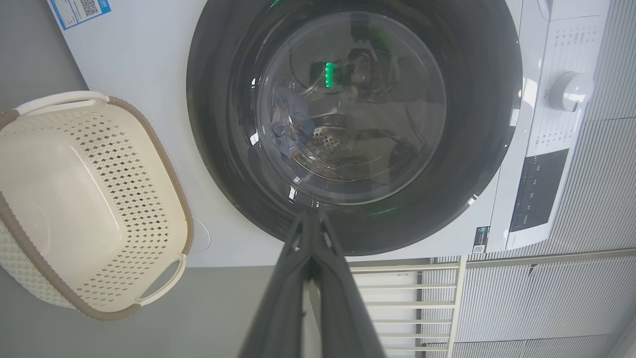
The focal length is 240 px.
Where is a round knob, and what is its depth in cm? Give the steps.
Pixel: (573, 87)
Opposite edges: (568, 111), (574, 72)
Size in the image = sqrt((574 - 568)^2 + (111 - 72)^2) = 39 px
Actual size ≈ 5.6 cm
Distance from the camera = focal length * actual size / size in the image = 240 * 5.6 / 39 = 34.5 cm
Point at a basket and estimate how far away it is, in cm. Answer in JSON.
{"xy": [96, 219], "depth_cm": 41.3}
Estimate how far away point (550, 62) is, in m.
0.329
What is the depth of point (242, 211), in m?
0.414
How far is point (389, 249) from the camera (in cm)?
41.5
